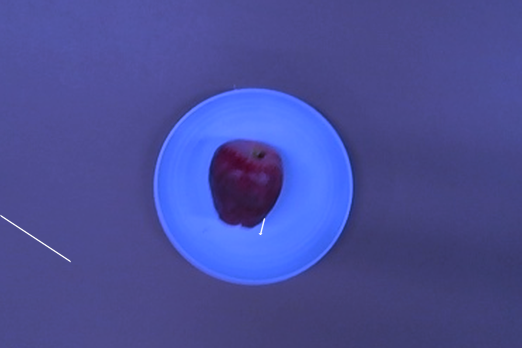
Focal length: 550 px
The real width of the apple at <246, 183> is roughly 7 centimetres.
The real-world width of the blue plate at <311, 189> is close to 20 centimetres.
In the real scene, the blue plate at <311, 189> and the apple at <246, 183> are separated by 10 centimetres, point to point.
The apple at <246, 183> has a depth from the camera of 49 centimetres.
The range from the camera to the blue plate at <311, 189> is 56 centimetres.
